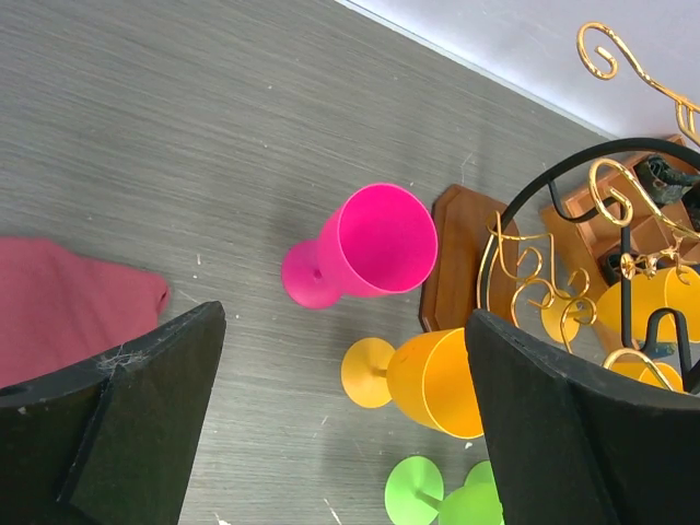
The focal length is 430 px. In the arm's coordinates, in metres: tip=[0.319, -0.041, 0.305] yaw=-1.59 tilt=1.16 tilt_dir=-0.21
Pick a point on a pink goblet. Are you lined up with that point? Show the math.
Pink goblet: at (372, 246)
Going straight down, the gripper lands at: (225, 348)
Offset right in the picture ~ 0.112 m
Offset up in the picture ~ 0.090 m
Picture right, in the arm's axes = (cos(yaw), sin(yaw)) = (cos(-1.59), sin(-1.59)) = (-0.019, -1.000)
Picture up, in the arm's axes = (-sin(yaw), cos(yaw)) = (1.000, -0.019)
Move = offset right * picture right + offset up * picture up = 0.112 * (-0.019, -1.000) + 0.090 * (1.000, -0.019) = (0.088, -0.114) m
Goal = tip + move = (0.319, -0.041) + (0.088, -0.114) = (0.407, -0.155) m
Length of the move = sqrt(0.088**2 + (-0.114)**2) = 0.144 m
Lined up (within 0.02 m)? 0.144 >= 0.02, so no
